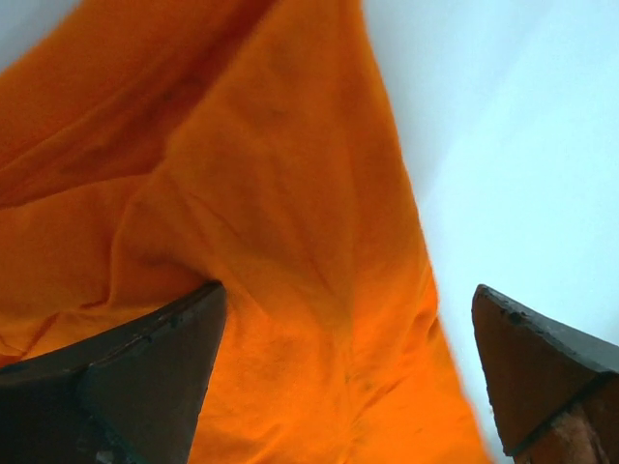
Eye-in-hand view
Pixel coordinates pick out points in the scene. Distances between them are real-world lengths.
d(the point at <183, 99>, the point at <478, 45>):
106 mm
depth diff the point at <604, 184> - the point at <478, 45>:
74 mm
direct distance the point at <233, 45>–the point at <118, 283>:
78 mm
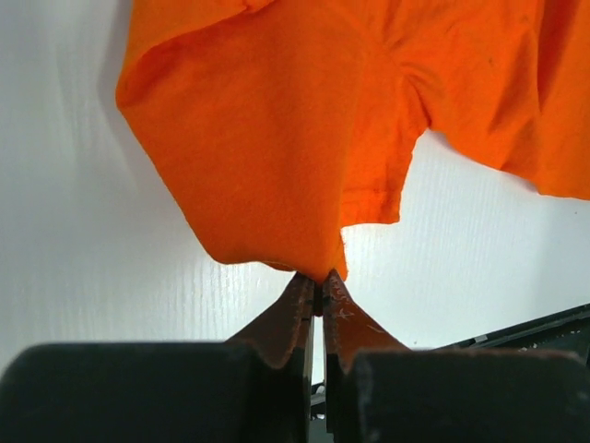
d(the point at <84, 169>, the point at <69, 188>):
10 mm
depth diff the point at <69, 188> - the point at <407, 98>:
-56 mm
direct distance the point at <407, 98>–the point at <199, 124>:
123 mm
